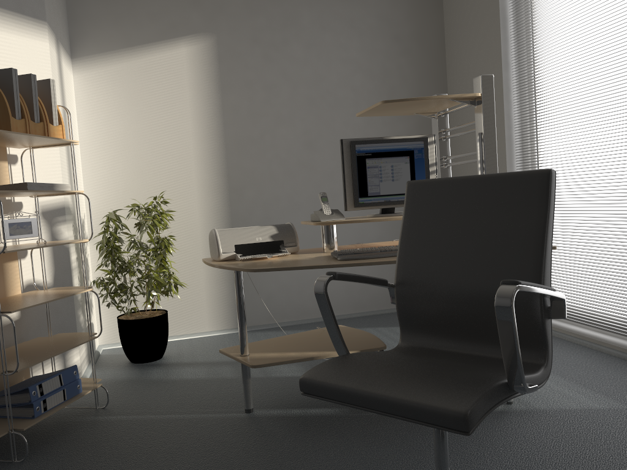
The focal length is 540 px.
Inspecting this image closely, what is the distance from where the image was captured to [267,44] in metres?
4.29

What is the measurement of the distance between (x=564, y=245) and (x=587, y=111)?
0.90 metres

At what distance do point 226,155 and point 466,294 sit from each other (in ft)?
9.68

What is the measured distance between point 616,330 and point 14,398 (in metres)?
3.19

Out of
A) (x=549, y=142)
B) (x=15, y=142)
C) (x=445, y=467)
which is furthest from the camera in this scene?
(x=549, y=142)

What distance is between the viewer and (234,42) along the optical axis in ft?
13.8

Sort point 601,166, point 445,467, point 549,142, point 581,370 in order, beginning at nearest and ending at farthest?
point 445,467
point 581,370
point 601,166
point 549,142

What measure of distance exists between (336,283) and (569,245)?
1.79m

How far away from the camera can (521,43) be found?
3.83 meters

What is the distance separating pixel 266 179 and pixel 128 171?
41.0 inches

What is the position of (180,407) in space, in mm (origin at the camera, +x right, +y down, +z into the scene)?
(-671, 876, 2750)

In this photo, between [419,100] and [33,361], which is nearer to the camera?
[33,361]

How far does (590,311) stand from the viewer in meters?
3.39

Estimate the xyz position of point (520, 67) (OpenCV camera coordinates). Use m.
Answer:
(1.50, -1.22, 3.95)

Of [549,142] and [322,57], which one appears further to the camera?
[322,57]

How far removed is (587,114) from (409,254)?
2122mm

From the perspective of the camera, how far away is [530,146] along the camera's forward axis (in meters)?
3.93

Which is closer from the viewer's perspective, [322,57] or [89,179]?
[89,179]

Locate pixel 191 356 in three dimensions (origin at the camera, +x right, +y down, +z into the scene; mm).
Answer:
(-826, 826, 3691)

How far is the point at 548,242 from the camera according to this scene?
1.53m

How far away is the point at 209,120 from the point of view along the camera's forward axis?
4197mm

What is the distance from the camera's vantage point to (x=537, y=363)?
5.00 ft

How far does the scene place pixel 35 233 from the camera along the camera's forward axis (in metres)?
2.56
